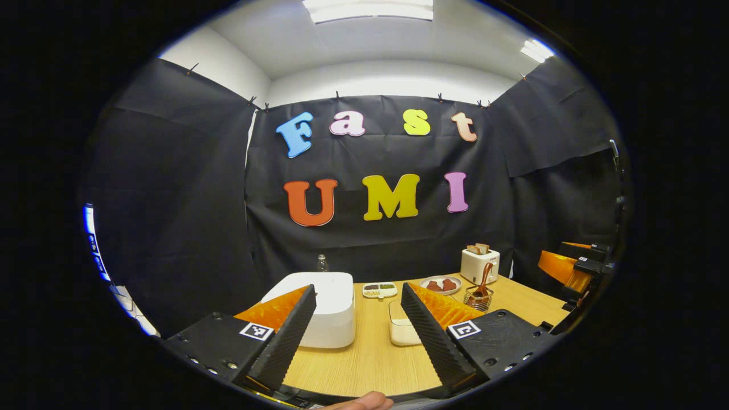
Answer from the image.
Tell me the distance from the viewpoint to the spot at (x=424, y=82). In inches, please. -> 43.8 in
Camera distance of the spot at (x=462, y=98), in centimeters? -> 107.5 cm
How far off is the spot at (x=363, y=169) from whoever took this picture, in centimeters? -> 103.3 cm
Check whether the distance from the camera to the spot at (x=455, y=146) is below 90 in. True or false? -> true
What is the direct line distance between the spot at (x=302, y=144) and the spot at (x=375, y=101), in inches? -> 23.5 in
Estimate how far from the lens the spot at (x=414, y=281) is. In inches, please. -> 33.2 in
